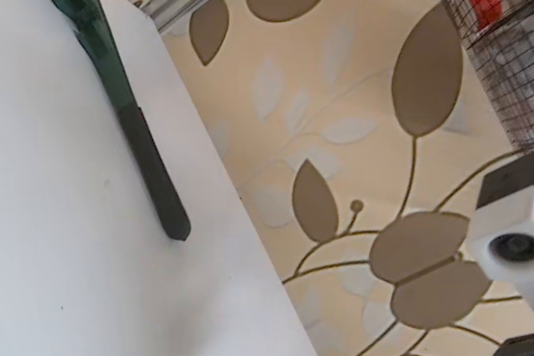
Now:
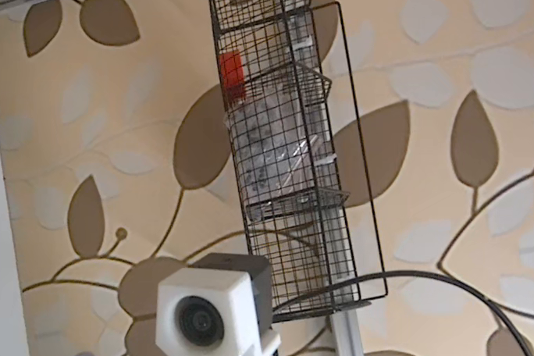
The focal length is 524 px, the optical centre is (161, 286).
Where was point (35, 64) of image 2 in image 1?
[214, 69]
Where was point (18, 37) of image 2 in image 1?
[189, 50]
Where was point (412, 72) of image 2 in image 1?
out of view
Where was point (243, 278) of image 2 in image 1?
moved
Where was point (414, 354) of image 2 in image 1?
out of view
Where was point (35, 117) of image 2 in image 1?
[231, 122]
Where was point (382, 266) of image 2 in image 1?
out of view
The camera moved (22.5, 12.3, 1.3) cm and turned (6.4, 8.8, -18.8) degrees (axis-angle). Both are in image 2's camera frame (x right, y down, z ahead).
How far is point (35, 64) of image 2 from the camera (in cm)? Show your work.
In image 1: (214, 69)
Lens distortion: small, but non-square pixels can throw off triangulation
Depth by eye ≈ 77.9 cm
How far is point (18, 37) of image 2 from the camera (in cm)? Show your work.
In image 1: (189, 50)
Lens distortion: small, but non-square pixels can throw off triangulation
Depth by eye ≈ 78.5 cm
